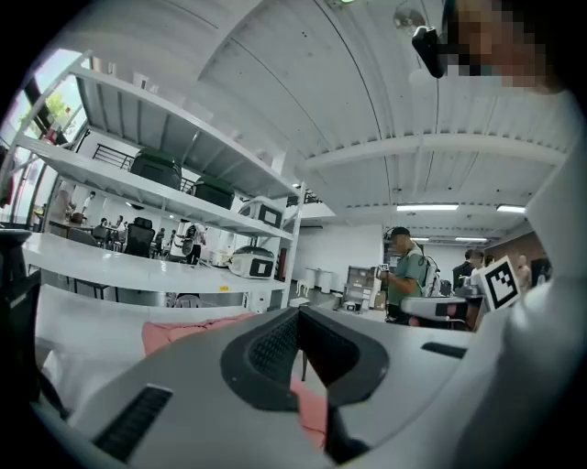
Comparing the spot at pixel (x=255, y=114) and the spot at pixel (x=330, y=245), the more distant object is the spot at pixel (x=330, y=245).
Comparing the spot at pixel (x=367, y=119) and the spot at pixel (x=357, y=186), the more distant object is the spot at pixel (x=357, y=186).
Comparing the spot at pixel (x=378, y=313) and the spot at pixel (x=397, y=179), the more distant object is the spot at pixel (x=378, y=313).
